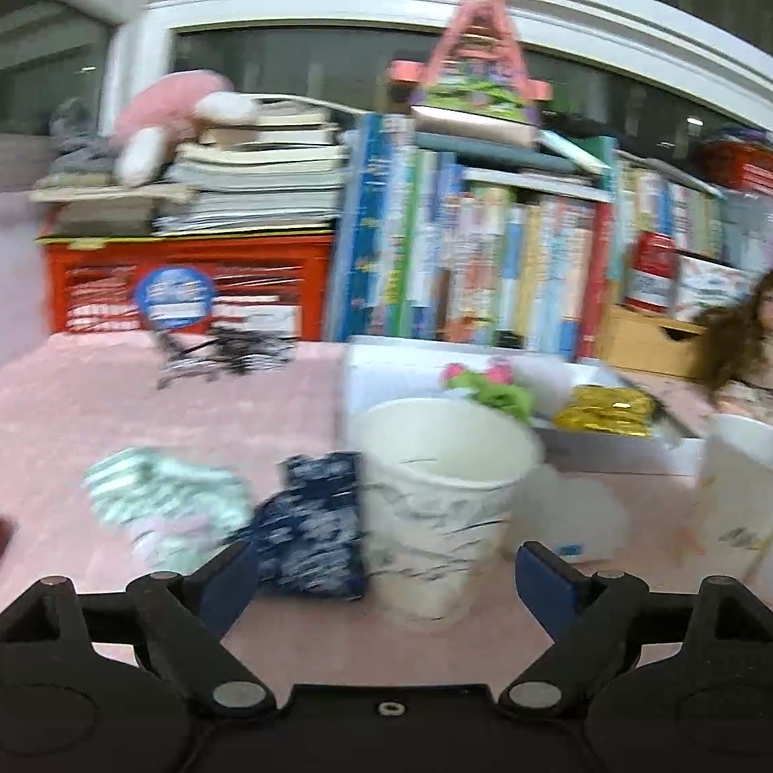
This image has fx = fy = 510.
(1) Could you tell me how far apart the dark blue flowered cloth located at x=305, y=535 and the drawn-on paper cup located at x=421, y=514 really are, in m? Roughly is fine.
Solution: 0.07 metres.
(2) Roughly how long would you say the drawn-on paper cup located at x=421, y=514 is, in m? Roughly is fine.
Solution: 0.10 metres.
(3) Distance of the dark blue flowered cloth located at x=305, y=535 from the lens, in m? Roughly is fine.
Solution: 0.23 metres.
(4) Estimate the drawn-on paper cup located at x=421, y=514's real width, not how big it looks in the image. Use m. Roughly is fine.
Solution: 0.06 metres.
